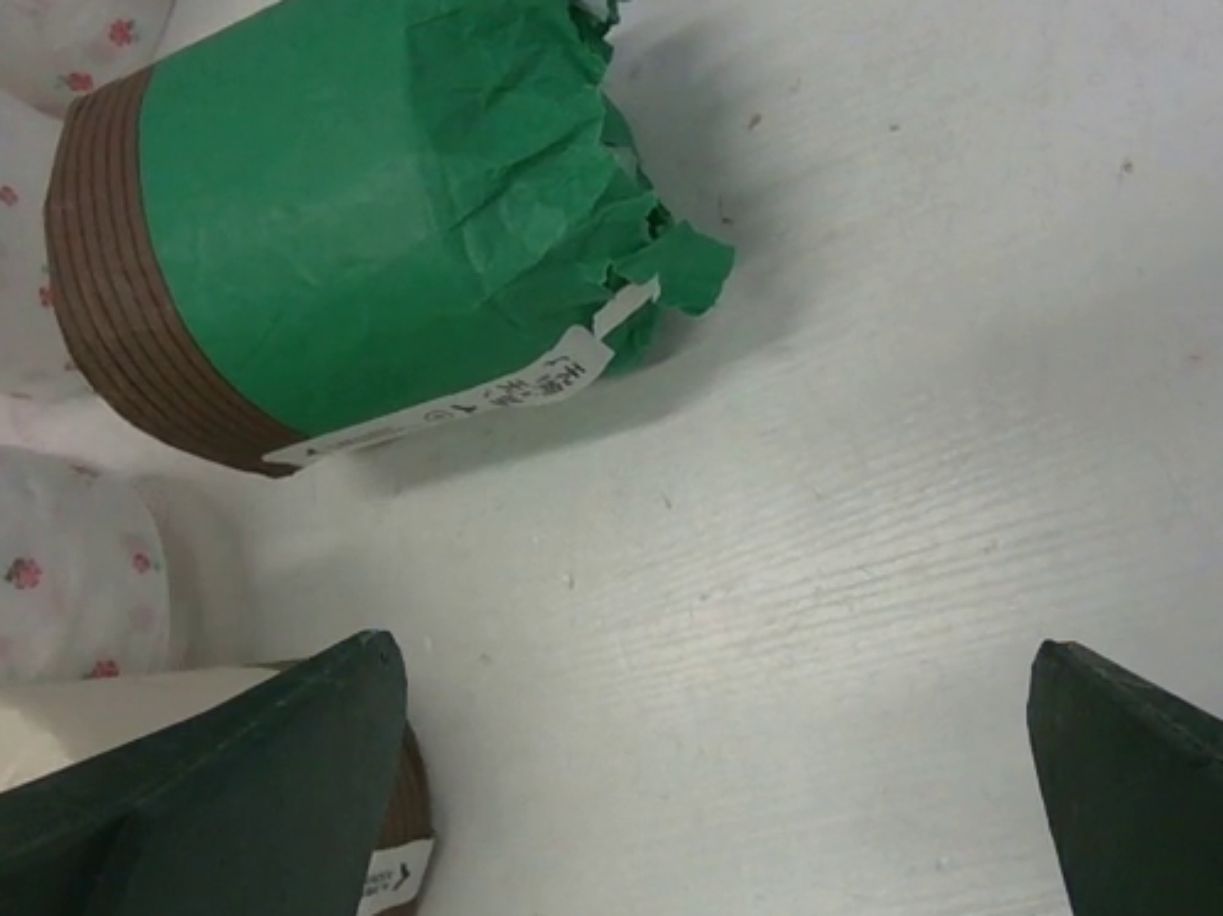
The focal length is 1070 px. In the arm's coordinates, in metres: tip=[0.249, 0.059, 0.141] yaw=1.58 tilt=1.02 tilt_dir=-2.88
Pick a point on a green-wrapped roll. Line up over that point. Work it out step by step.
Green-wrapped roll: at (369, 246)
Spot straight below the gripper: (924, 641)
Error right in the image ≈ -0.105 m
Error up in the image ≈ 0.090 m
Image right, in the arm's axes = (cos(yaw), sin(yaw)) = (cos(1.58), sin(1.58)) = (-0.009, 1.000)
Image up, in the arm's axes = (-sin(yaw), cos(yaw)) = (-1.000, -0.009)
Move = error right × image right + error up × image up = -0.105 × (-0.009, 1.000) + 0.090 × (-1.000, -0.009) = (-0.089, -0.106) m
New position = tip + move = (0.249, 0.059) + (-0.089, -0.106) = (0.160, -0.047) m
Length of the move = √((-0.089)² + (-0.106)²) = 0.138 m
Lined up already (within 0.02 m)? 0.138 ≥ 0.02, so no
